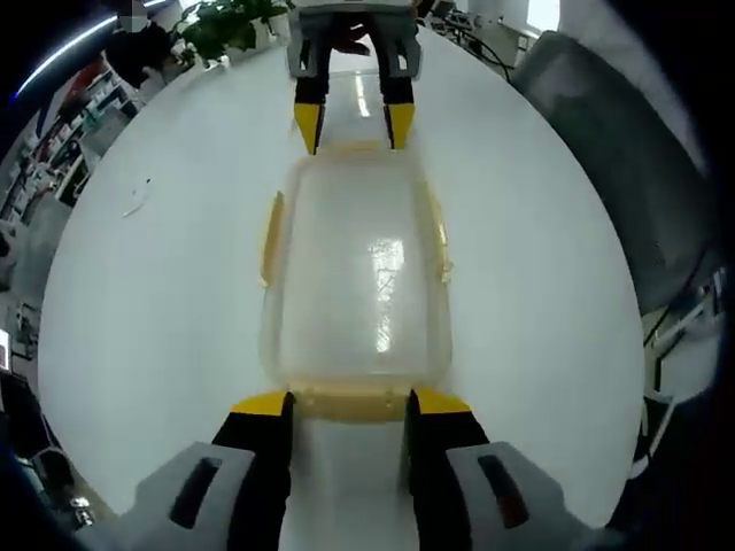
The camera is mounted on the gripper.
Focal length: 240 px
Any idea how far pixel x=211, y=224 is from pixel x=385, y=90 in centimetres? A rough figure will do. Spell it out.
Nineteen centimetres

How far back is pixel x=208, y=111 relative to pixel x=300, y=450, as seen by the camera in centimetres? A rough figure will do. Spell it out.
Nineteen centimetres

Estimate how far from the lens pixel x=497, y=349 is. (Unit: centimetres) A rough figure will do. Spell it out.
Twelve centimetres

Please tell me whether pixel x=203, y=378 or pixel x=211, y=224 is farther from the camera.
Pixel x=211, y=224

